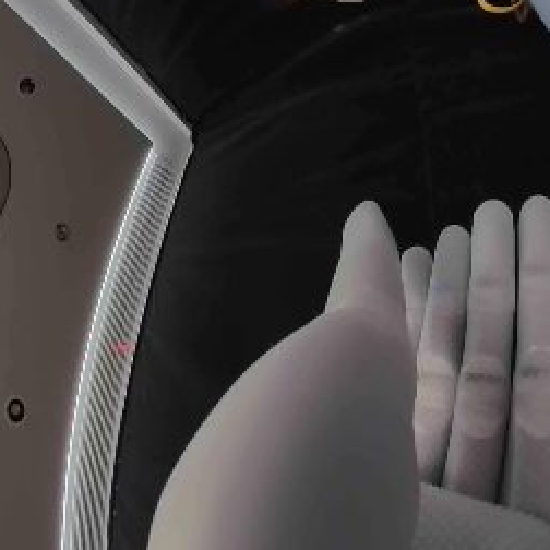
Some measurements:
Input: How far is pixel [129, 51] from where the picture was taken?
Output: 54.3 inches.
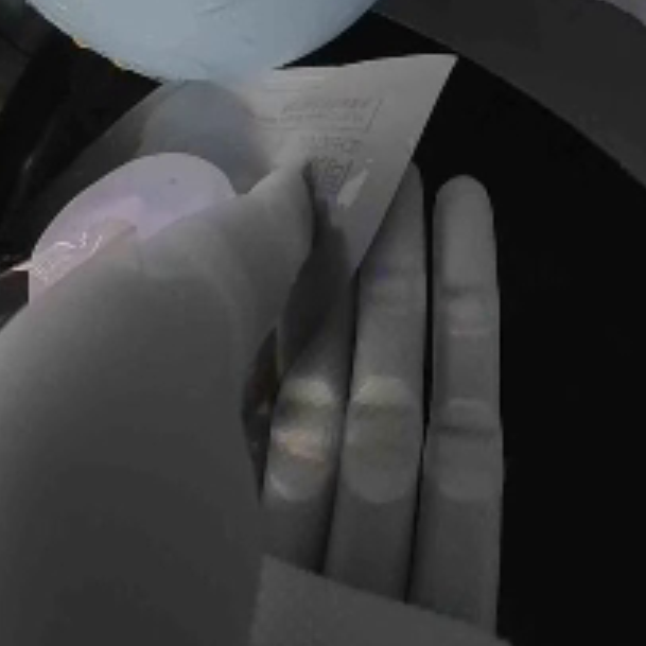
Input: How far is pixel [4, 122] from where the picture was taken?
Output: 36.8 inches.
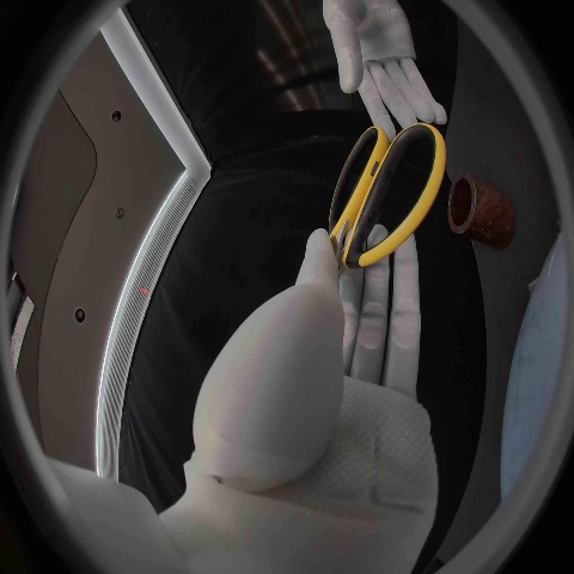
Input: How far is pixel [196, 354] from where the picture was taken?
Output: 28.2 inches.
